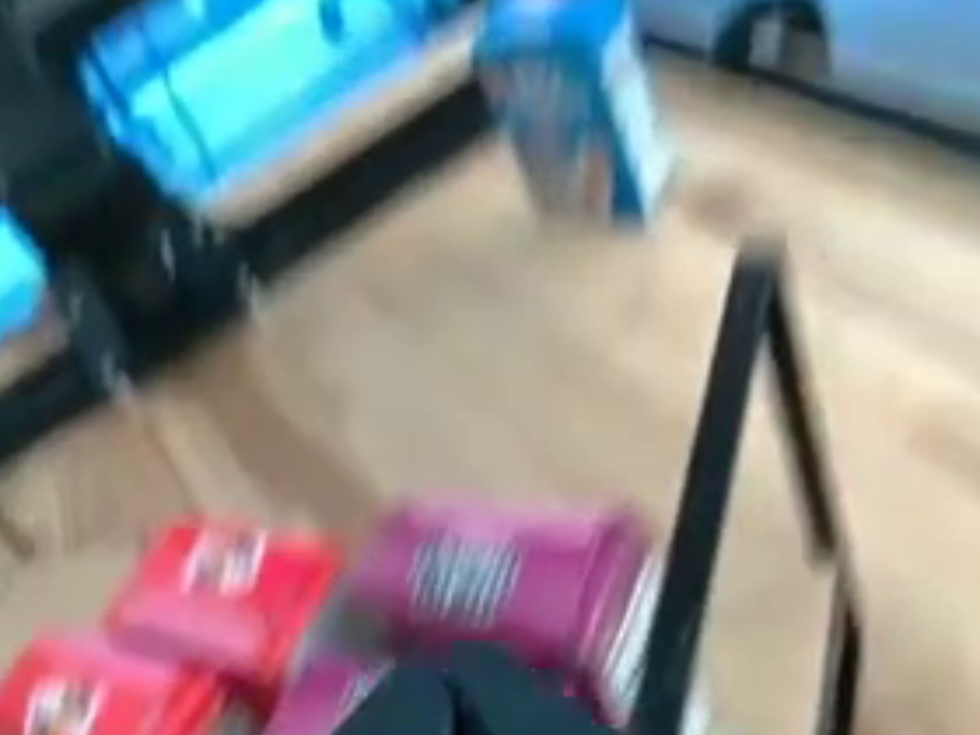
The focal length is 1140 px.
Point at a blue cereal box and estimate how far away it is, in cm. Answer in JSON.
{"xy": [558, 47], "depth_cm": 58.6}
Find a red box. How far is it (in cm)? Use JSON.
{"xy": [222, 603], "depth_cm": 32.4}
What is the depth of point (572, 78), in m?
0.60
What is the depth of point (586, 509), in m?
0.52
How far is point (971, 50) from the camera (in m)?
2.10
